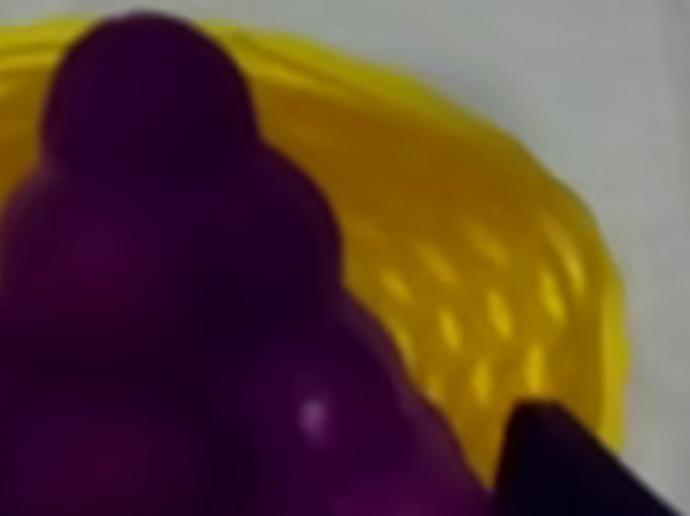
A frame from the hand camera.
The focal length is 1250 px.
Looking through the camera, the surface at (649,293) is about 36.6 cm away.
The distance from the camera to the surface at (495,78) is 37.1 cm.
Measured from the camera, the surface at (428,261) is 29.4 cm away.
